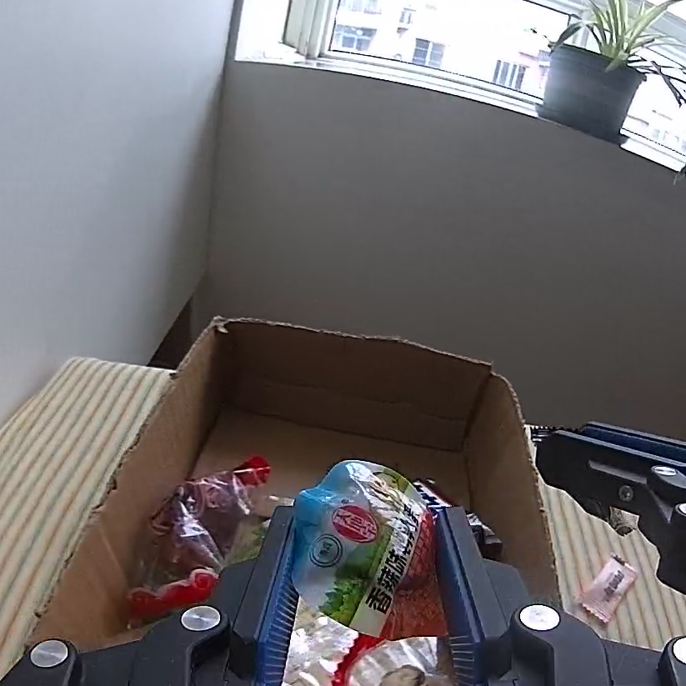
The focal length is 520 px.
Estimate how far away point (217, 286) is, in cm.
72.0
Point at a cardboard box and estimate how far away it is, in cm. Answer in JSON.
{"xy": [488, 419], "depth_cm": 27.7}
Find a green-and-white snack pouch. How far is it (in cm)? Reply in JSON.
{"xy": [359, 553], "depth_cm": 9.8}
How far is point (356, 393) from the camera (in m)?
0.29
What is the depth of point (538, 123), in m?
0.58
